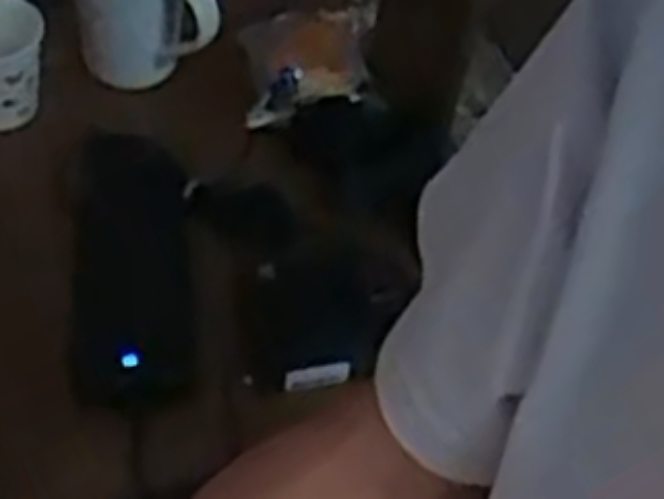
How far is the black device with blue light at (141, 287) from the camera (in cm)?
88.8
